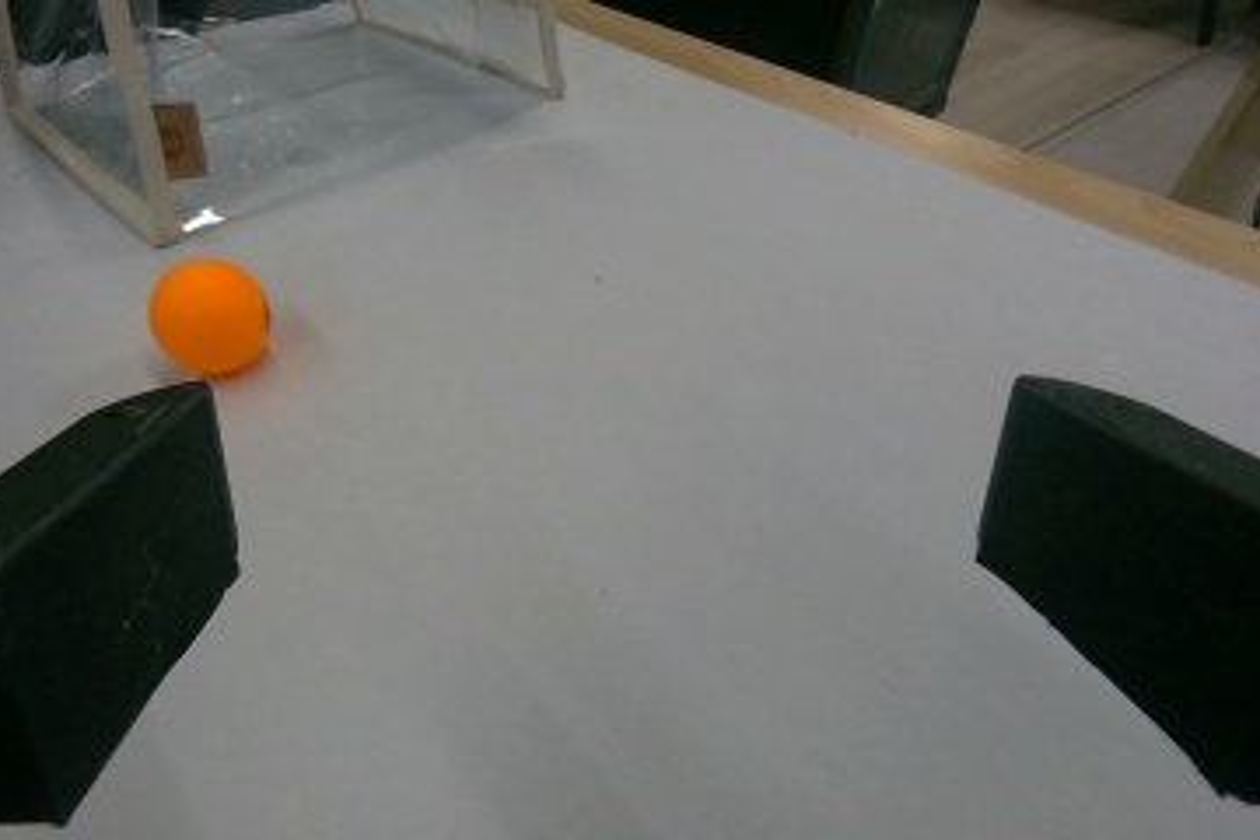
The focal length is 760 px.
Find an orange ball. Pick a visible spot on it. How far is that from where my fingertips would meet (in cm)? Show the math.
Where the fingertips would meet: pixel (611, 464), depth ≈ 11.2 cm
Orange ball: pixel (211, 306), depth ≈ 25.5 cm
Ahead = object depth − fingertip depth = 25.5 − 11.2 = 14.3 cm
Right of the fingertips ≈ -12.3 cm
Down from the fingertips ≈ -4.5 cm
Distance = √(ahead² + right² + down²) = √(14.3² + (-12.3)² + (-4.5)²) = 19.4 cm
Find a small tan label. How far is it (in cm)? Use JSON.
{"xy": [180, 127], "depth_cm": 32.3}
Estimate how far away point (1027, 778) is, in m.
0.173
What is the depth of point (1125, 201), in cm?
39.1
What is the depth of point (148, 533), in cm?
7.2
